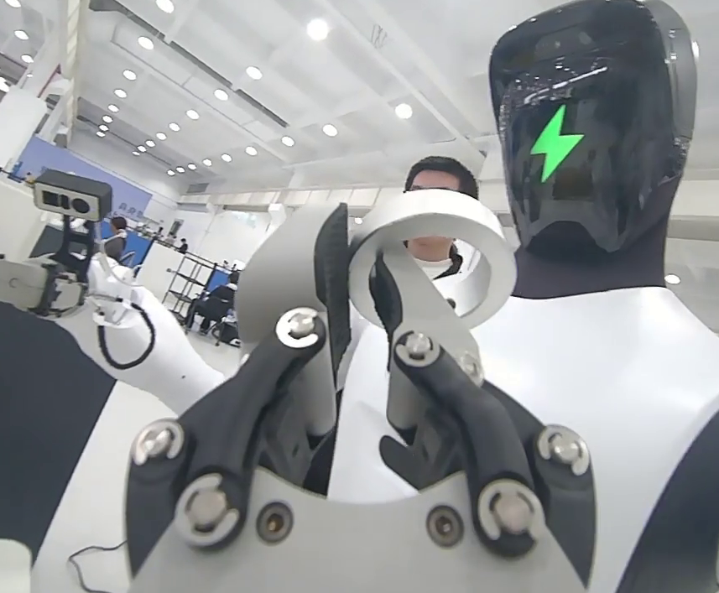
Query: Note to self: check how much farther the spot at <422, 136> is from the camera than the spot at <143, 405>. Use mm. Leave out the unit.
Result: 4198
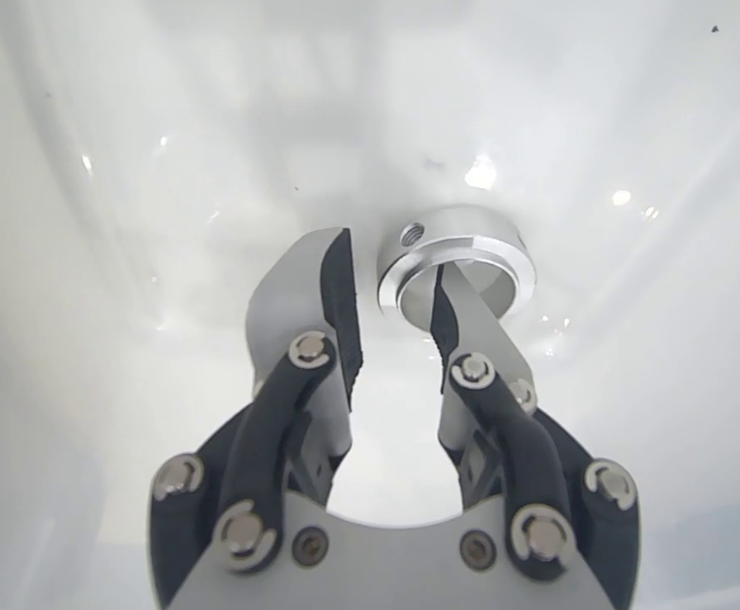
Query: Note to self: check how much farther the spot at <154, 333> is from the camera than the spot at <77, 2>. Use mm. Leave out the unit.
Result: 83
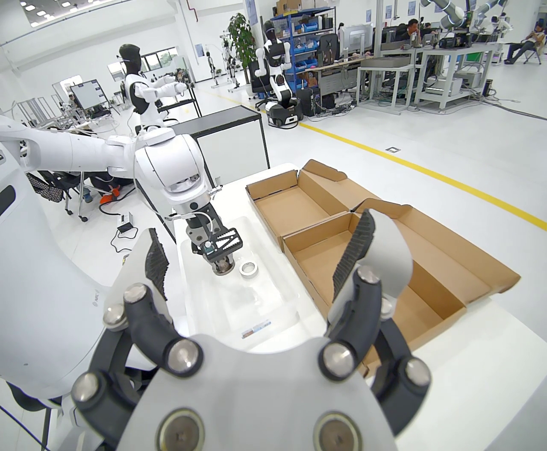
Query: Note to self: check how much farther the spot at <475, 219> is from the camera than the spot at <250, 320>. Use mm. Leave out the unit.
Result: 980
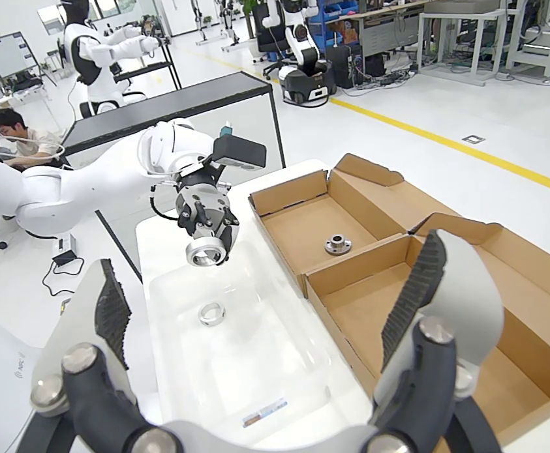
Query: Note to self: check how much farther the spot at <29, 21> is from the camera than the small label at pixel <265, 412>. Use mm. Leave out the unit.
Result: 4656
